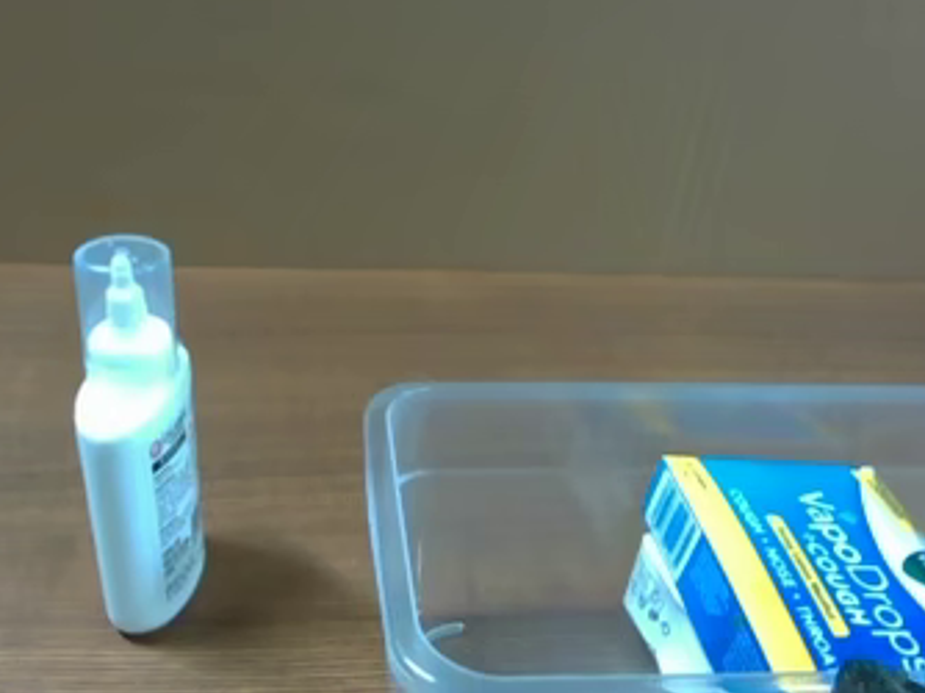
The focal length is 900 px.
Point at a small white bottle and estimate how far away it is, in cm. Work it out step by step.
Location: (134, 397)
Edge pixels: (79, 438), (192, 430)
Apparent span = sqrt((192 - 79)**2 + (438 - 430)**2) = 113 px
Real span ~ 3.8 cm
Distance = focal length * real span / apparent span = 900 * 3.8 / 113 = 30.3 cm
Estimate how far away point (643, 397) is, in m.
0.304
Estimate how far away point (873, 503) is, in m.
0.294
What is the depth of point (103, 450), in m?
0.284
